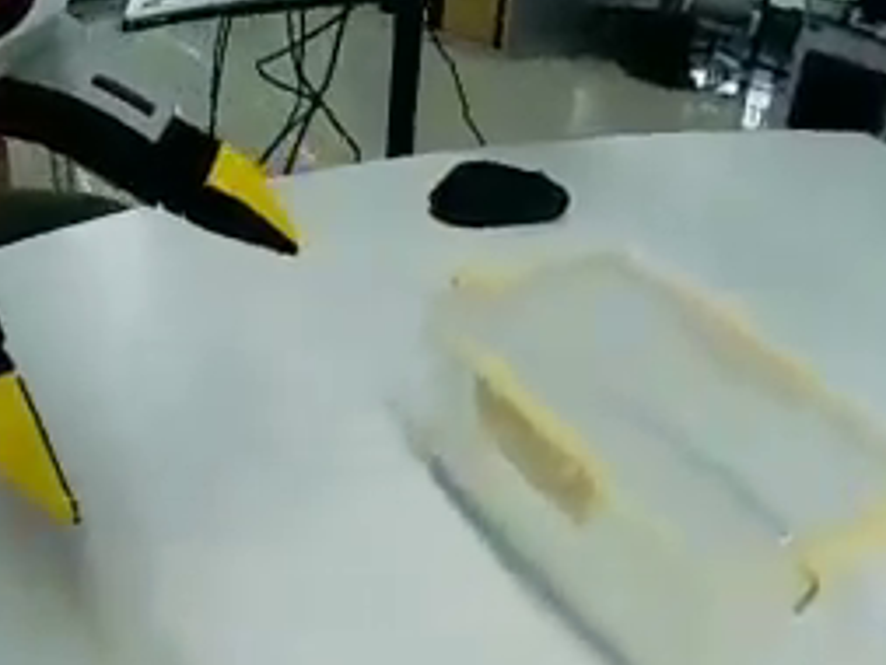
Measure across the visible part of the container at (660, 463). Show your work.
Actual size ≈ 13.4 cm
Edges: (516, 565), (755, 334)
Size in pixels = √((755 - 516)² + (565 - 334)²) = 332 px
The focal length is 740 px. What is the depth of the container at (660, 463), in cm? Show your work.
Distance from the camera = focal length × actual size / size in pixels = 740 × 13.4 / 332 = 29.9 cm
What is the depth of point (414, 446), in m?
0.32
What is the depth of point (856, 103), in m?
3.55
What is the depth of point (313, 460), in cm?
30.3
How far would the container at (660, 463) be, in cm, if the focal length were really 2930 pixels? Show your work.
Distance from the camera = focal length × actual size / size in pixels = 2930 × 13.4 / 332 = 118.3 cm
